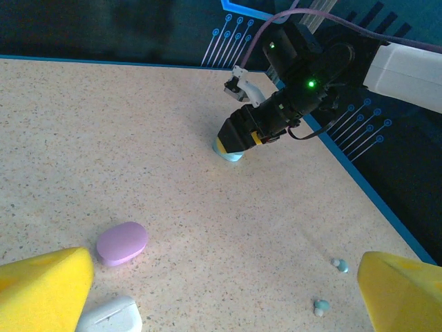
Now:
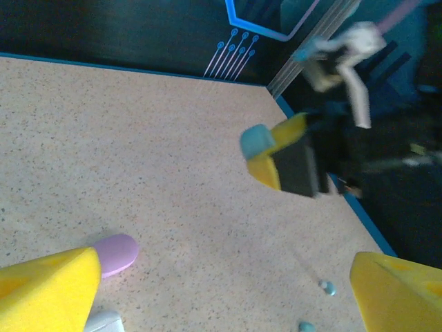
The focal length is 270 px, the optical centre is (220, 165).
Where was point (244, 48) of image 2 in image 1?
[240, 34]
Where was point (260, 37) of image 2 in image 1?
[255, 20]
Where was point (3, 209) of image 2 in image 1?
[12, 205]
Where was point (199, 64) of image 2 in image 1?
[196, 53]
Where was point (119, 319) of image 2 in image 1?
[134, 303]
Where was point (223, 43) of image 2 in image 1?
[218, 30]
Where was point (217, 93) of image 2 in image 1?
[215, 81]
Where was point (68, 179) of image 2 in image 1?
[73, 173]
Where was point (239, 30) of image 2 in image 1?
[233, 15]
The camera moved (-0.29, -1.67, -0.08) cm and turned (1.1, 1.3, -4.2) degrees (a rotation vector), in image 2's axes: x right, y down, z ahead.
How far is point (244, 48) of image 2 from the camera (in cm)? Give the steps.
In image 1: (240, 34)
Lens distortion: small
Without the rotation = (240, 34) rotated by (-1.1, -1.3, 4.2) degrees = (243, 42)
Parallax in y = 42 - 48 = -6 px, too small to triangulate
Estimated depth ≈ 68.8 cm
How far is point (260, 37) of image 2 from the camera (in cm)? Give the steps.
In image 1: (255, 20)
Lens distortion: small
Without the rotation = (255, 20) rotated by (-1.1, -1.3, 4.2) degrees = (259, 30)
Parallax in y = 30 - 37 = -7 px, too small to triangulate
Estimated depth ≈ 67.7 cm
